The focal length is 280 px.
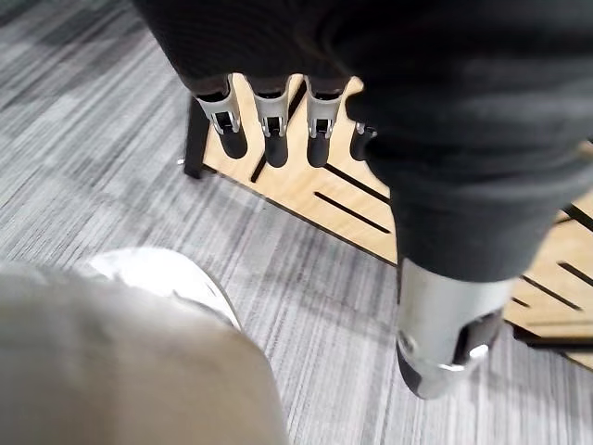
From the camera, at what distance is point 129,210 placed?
21.58 inches

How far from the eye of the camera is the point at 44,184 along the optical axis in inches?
19.87

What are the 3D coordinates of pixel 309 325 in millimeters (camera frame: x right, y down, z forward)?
(14, 213, 623)

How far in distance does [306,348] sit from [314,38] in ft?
2.027

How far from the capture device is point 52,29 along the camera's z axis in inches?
23.85

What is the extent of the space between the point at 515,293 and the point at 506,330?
1.129 ft

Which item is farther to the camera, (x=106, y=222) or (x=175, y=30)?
(x=106, y=222)

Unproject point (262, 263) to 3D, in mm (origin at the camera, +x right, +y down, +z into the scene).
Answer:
(-92, 75, 626)

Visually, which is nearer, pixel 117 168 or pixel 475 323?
pixel 475 323

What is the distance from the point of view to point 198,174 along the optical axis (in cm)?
62.8

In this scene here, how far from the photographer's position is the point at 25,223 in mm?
474

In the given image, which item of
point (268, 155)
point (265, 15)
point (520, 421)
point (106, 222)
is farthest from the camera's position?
point (520, 421)

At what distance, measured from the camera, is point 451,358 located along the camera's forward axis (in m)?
0.084

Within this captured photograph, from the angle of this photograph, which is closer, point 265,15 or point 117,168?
point 265,15

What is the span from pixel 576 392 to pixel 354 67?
4.357ft

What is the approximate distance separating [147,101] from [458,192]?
2.481 ft

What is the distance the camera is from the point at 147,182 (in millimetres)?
581

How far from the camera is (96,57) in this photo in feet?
2.056

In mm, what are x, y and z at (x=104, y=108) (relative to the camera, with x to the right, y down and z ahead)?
(-425, -261, 595)

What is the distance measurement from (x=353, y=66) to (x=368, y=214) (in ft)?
1.625

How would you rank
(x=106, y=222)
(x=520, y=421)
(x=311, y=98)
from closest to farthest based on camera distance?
(x=311, y=98), (x=106, y=222), (x=520, y=421)

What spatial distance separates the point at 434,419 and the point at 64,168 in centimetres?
97.0

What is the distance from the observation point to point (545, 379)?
2.798ft
